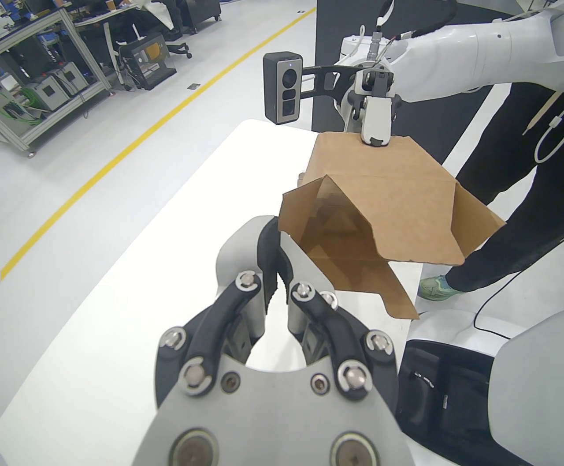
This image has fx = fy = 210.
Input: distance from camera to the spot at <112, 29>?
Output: 202 cm
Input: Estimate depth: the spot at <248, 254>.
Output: 9 cm
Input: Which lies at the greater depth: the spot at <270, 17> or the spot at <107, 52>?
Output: the spot at <270, 17>
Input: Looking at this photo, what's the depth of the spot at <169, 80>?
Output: 241 cm
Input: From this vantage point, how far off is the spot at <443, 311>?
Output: 68 cm
